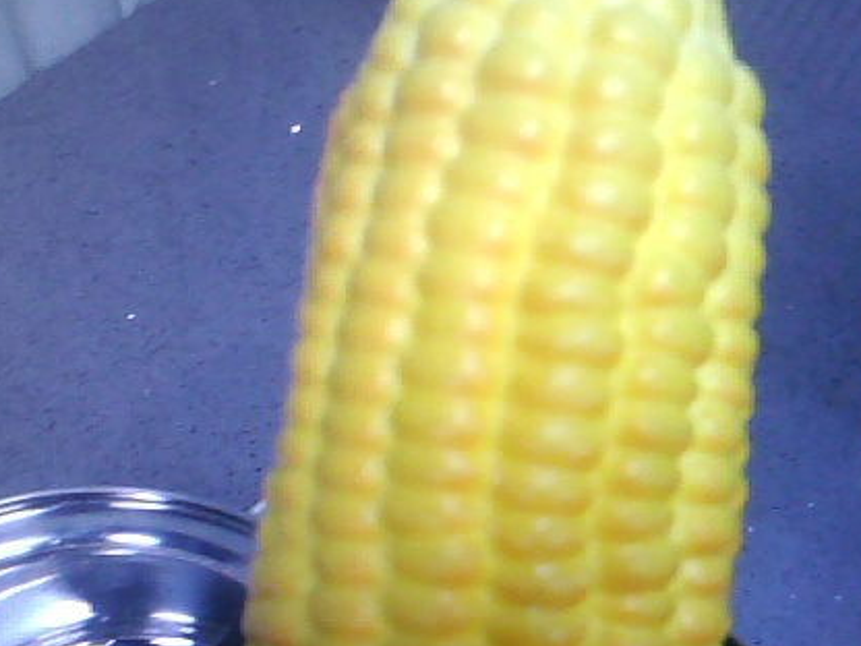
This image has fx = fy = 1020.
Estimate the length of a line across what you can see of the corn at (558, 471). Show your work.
Physical size ~ 4.2 cm
Opposite edges: (280, 441), (743, 492)
Size in pixels = sqrt((743 - 280)**2 + (492 - 441)**2) = 466 px
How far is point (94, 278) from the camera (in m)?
0.587
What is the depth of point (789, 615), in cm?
50.7
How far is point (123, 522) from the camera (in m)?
0.368
